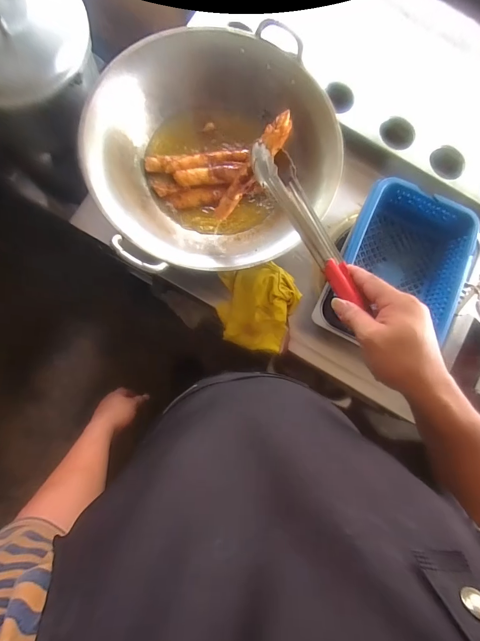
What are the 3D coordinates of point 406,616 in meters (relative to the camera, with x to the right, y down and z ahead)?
(0.082, 0.145, 0.164)

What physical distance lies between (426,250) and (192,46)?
606 millimetres

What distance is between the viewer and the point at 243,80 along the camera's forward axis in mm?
657

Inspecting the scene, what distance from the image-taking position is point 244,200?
695 millimetres

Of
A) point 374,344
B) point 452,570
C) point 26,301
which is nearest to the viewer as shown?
point 452,570

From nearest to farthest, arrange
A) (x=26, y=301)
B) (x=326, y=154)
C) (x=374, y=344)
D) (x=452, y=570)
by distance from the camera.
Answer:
(x=452, y=570) → (x=374, y=344) → (x=326, y=154) → (x=26, y=301)

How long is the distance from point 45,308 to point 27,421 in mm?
499

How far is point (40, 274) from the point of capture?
1440 millimetres

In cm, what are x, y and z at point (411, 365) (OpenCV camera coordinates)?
(16.7, 4.3, 32.7)

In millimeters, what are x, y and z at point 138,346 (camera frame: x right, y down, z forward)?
(-497, 128, 1636)

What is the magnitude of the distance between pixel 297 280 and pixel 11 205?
125.7cm

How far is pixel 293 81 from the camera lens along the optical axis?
2.107 ft

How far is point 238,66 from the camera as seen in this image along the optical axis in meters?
0.646

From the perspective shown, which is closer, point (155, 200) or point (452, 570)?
point (452, 570)

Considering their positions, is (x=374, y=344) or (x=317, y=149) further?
(x=317, y=149)

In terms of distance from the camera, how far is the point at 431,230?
2.243 feet

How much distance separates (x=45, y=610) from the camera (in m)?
0.187

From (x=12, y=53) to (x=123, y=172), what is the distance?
24.7 centimetres

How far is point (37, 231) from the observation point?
4.529ft

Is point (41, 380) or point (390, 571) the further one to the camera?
point (41, 380)

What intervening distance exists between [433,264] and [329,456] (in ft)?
1.873

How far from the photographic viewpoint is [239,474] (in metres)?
0.273

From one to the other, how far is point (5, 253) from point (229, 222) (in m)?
1.164
